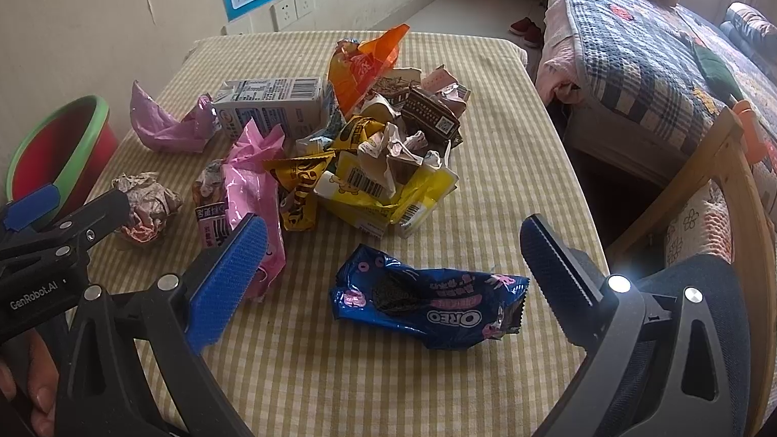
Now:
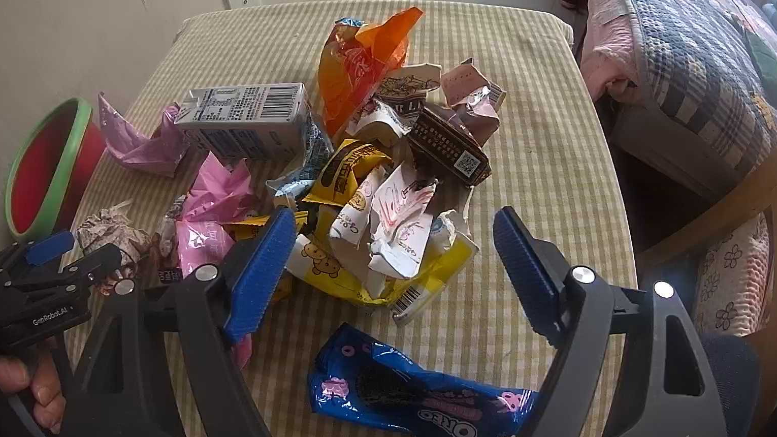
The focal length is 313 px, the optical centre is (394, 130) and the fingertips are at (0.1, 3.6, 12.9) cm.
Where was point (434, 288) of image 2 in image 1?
[429, 205]
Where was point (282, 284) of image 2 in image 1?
[309, 213]
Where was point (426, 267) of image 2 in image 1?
[422, 184]
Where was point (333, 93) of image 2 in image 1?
[341, 89]
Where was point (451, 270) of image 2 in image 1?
[440, 192]
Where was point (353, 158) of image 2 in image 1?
[362, 123]
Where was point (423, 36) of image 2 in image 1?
[405, 57]
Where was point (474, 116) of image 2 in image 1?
[447, 100]
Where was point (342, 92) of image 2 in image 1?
[348, 87]
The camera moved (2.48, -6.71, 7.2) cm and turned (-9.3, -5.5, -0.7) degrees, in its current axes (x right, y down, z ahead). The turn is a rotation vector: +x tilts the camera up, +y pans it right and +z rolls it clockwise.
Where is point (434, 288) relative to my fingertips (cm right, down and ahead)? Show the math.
In image 1: (429, 205)
Lens distortion: too large to triangulate
Depth by eye ≈ 15.2 cm
Right of the camera ≈ 2.2 cm
Down from the camera ≈ 8.5 cm
From the fingertips = (right, down, depth) − fingertips = (2.2, 8.5, 15.2) − (0.1, 3.6, 12.9) = (2.1, 4.9, 2.3) cm
Between the fingers? no
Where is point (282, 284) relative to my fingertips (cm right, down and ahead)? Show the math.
In image 1: (309, 213)
Lens distortion: too large to triangulate
Depth by eye ≈ 16.2 cm
Right of the camera ≈ -6.7 cm
Down from the camera ≈ 9.2 cm
From the fingertips = (right, down, depth) − fingertips = (-6.7, 9.2, 16.2) − (0.1, 3.6, 12.9) = (-6.8, 5.6, 3.3) cm
Between the fingers? no
